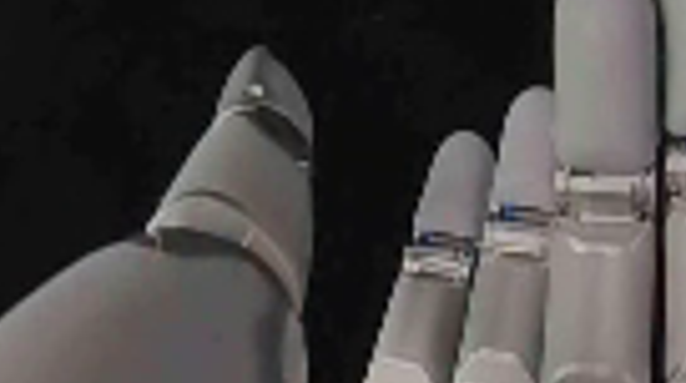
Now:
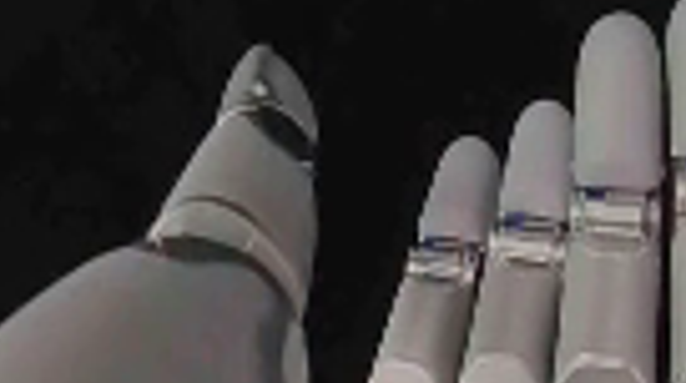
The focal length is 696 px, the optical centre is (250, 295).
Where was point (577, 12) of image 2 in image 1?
hidden
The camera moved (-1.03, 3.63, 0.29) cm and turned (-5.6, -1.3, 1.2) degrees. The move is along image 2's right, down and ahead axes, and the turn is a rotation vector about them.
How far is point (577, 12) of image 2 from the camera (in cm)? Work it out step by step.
Same point in image 1: hidden, so can't triangulate
Estimated depth ≈ 52.1 cm
